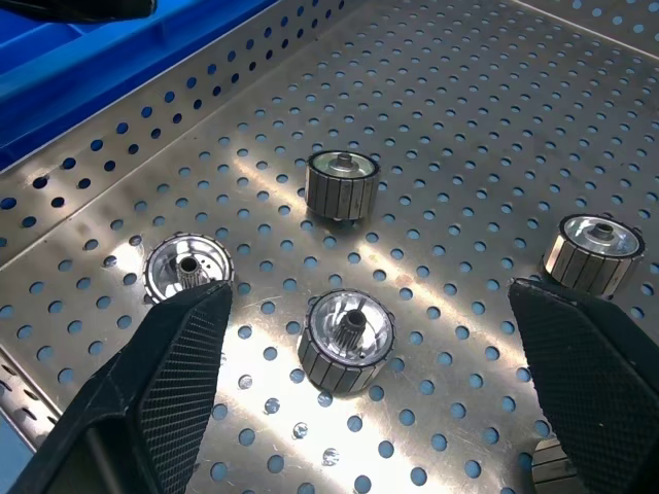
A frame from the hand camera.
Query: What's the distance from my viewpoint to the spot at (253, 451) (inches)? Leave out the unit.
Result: 6.9
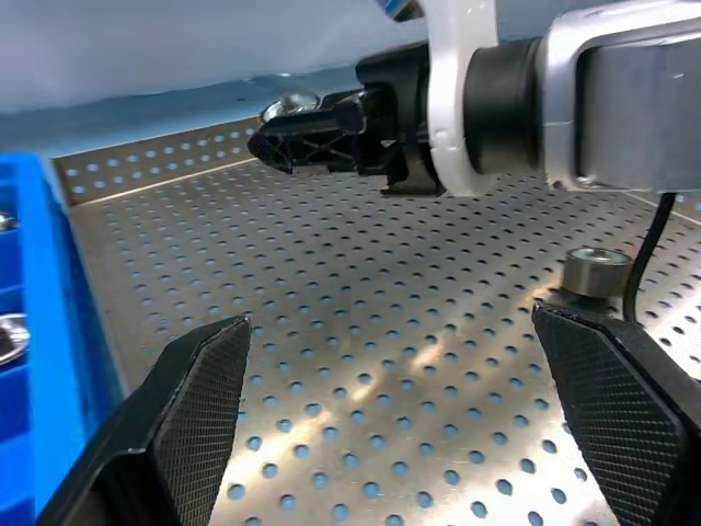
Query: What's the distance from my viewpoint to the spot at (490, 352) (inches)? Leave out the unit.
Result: 9.7
